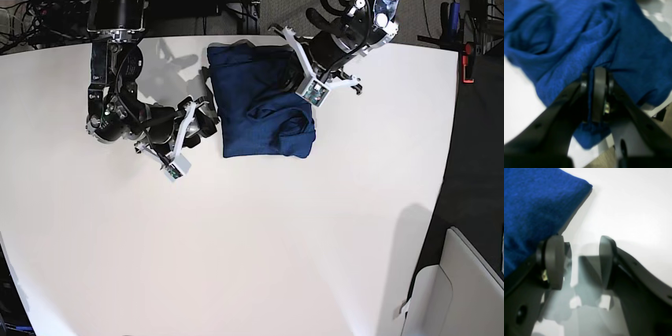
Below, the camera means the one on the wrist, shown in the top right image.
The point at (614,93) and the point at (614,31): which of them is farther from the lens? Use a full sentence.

Checking the point at (614,93) against the point at (614,31), the farther from the camera turns out to be the point at (614,31).

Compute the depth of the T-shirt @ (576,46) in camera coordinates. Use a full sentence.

The camera's distance to the T-shirt @ (576,46) comes out to 5 inches.

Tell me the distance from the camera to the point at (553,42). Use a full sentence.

The point at (553,42) is at a depth of 6 inches.

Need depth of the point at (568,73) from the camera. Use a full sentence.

The point at (568,73) sits 5 inches from the camera.

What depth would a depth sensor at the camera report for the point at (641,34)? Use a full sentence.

The point at (641,34) is at a depth of 6 inches.

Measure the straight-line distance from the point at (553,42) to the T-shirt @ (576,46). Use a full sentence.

The vector from the point at (553,42) to the T-shirt @ (576,46) has a length of 1 inch.

